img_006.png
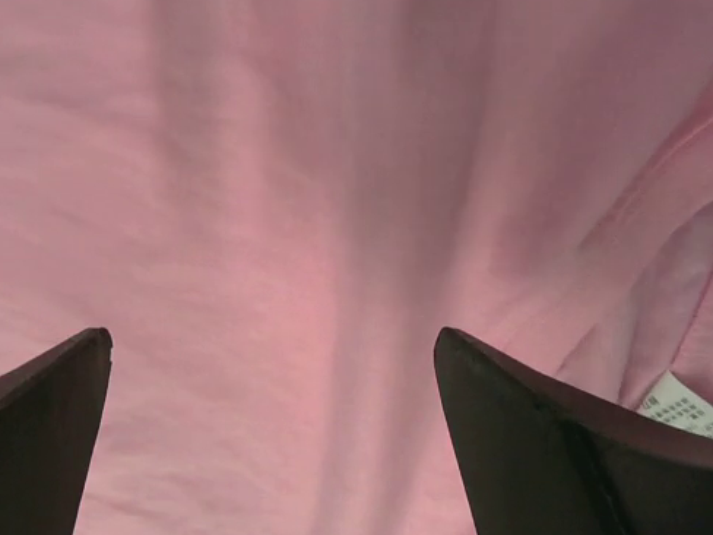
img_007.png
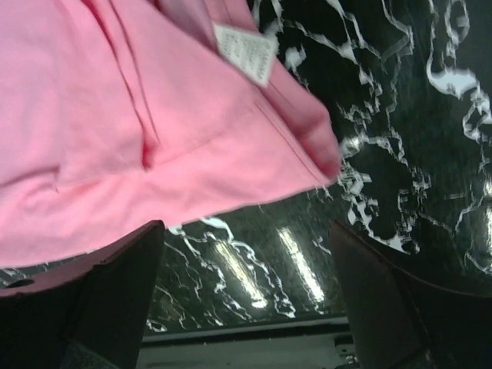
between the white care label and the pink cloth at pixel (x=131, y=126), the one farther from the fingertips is the pink cloth.
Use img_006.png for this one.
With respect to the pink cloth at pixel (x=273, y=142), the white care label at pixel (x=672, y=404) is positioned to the right in the frame.
